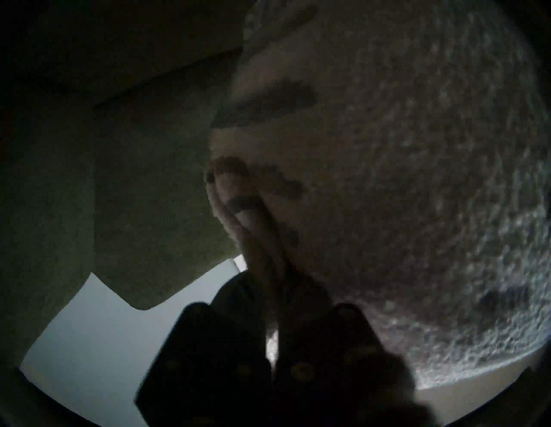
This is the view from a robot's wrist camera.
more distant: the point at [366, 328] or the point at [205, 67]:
the point at [205, 67]
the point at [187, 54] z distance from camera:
0.325 m
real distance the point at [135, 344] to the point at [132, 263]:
0.641 m
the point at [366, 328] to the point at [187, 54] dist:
0.442 m
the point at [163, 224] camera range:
0.405 m
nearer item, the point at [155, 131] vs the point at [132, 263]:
the point at [155, 131]
